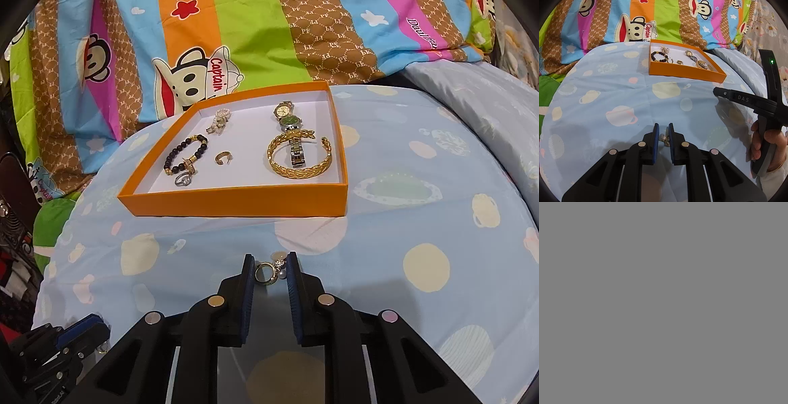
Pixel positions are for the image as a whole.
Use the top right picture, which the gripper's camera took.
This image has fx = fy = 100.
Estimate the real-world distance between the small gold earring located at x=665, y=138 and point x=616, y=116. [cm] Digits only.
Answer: 7.6
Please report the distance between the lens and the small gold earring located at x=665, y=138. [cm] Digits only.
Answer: 11.9
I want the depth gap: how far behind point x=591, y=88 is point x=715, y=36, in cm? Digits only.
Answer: 34.6
